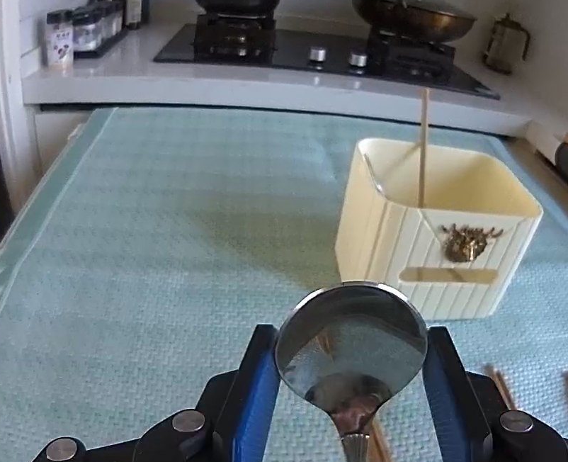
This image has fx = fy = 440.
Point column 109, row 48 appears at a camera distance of 33.5 in.
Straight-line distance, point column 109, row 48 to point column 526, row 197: 34.2 in.
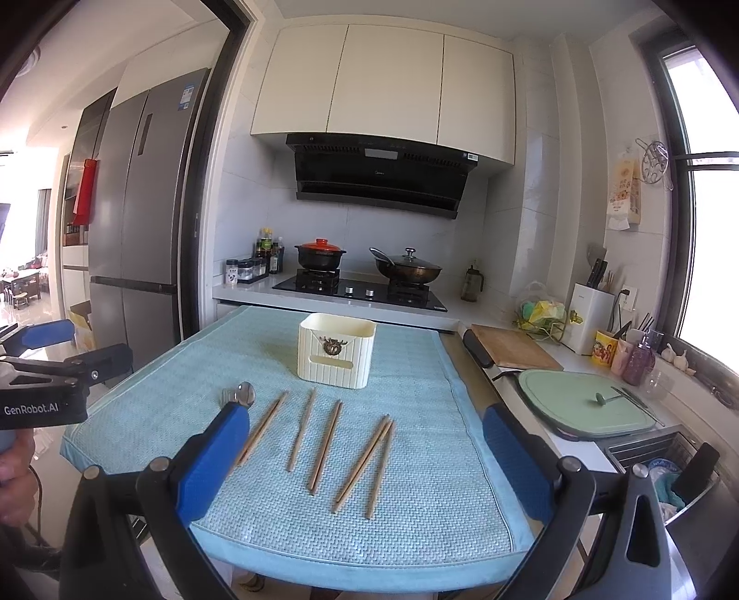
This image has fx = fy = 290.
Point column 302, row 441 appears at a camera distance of 16.9 in.
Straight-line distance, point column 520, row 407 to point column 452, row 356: 14.7 in.
